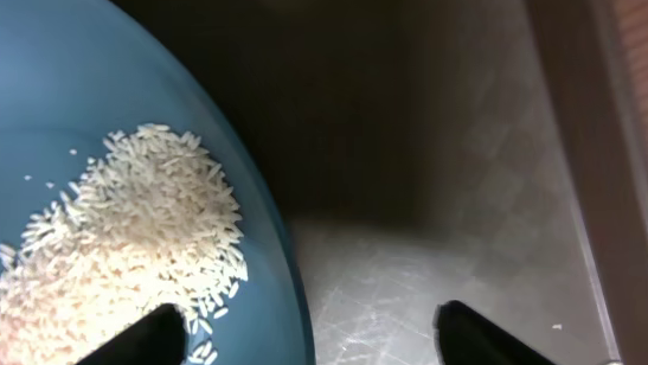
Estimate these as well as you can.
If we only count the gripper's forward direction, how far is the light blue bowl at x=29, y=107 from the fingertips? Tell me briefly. About 60 mm.
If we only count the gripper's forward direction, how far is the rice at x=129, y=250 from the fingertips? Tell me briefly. About 38 mm.
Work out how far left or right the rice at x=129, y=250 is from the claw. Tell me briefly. Something like 60 mm to the left.
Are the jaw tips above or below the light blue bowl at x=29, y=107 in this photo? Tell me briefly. The jaw tips appear below the light blue bowl at x=29, y=107 in the photo.
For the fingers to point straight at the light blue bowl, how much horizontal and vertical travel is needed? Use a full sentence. Move the gripper 96 mm to the left and 39 mm up.
